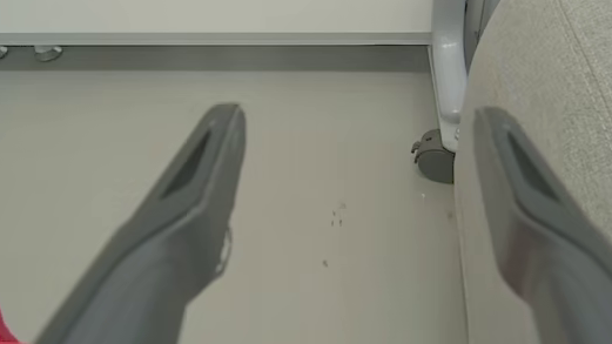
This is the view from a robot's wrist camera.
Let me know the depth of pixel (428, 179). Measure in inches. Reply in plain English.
Depth: 28.0 in.
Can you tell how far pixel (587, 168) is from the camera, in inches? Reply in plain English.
Approximately 10.3 in.
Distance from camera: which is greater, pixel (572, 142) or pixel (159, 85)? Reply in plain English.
The farther one is pixel (159, 85).
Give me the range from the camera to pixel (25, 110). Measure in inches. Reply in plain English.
It's roughly 33.8 in from the lens.
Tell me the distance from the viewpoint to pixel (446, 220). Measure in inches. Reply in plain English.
Somewhere near 26.1 in.
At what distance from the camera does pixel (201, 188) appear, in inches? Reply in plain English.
The camera is 3.6 in from pixel (201, 188).
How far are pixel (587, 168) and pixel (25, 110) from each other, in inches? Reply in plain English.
Roughly 32.0 in.
